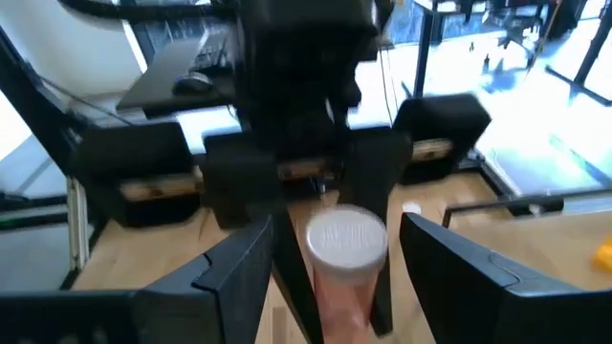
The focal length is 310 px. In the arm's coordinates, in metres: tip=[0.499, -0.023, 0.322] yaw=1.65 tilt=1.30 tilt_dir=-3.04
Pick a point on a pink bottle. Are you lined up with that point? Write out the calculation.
Pink bottle: at (347, 240)
Going straight down, the gripper lands at: (342, 225)
Error right in the picture ≈ 0.001 m
Error up in the picture ≈ -0.009 m
Picture right, in the arm's axes = (cos(yaw), sin(yaw)) = (cos(1.65), sin(1.65)) = (-0.079, 0.997)
Picture up, in the arm's axes = (-sin(yaw), cos(yaw)) = (-0.997, -0.079)
Move = error right × picture right + error up × picture up = 0.001 × (-0.079, 0.997) + (-0.009) × (-0.997, -0.079) = (0.009, 0.002) m
Target = tip + move = (0.499, -0.023) + (0.009, 0.002) = (0.508, -0.021) m
Length of the move = √(0.009² + 0.002²) = 0.009 m
Lined up (within 0.02 m)? 0.009 < 0.02, so yes
